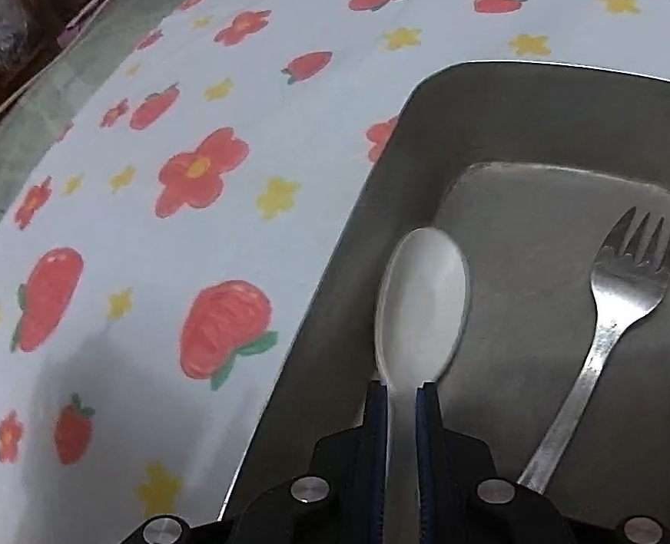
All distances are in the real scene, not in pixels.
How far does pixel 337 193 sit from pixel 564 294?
11.4cm

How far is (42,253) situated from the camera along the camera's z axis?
310 millimetres

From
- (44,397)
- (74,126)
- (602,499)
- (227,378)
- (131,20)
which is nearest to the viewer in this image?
(602,499)

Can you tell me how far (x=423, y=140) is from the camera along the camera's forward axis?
16.5cm

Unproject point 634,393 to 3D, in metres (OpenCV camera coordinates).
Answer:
(0.095, 0.040, 0.126)

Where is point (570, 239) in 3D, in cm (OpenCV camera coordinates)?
(8.8, -1.3, 16.2)

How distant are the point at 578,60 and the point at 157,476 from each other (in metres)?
0.291

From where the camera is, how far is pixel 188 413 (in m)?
0.190

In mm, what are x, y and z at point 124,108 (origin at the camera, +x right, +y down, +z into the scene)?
(-194, -146, 381)

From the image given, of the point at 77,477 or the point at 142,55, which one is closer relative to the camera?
the point at 77,477

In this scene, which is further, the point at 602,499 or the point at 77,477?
the point at 77,477

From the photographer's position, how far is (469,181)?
19.3cm

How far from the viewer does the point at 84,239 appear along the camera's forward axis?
0.292 m

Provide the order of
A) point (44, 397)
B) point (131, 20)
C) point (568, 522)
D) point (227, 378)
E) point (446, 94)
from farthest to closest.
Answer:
point (131, 20) > point (44, 397) > point (227, 378) > point (446, 94) > point (568, 522)

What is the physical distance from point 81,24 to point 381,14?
131.9 centimetres

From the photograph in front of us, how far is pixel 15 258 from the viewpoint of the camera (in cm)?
32.9

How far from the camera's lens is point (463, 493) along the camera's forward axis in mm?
78

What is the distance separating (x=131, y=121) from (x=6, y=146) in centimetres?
32.9

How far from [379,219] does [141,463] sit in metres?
0.147

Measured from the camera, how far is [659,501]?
0.107 m

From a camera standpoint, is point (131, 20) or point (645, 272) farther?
point (131, 20)

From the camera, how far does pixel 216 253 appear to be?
0.231 meters

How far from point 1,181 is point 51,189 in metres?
0.174
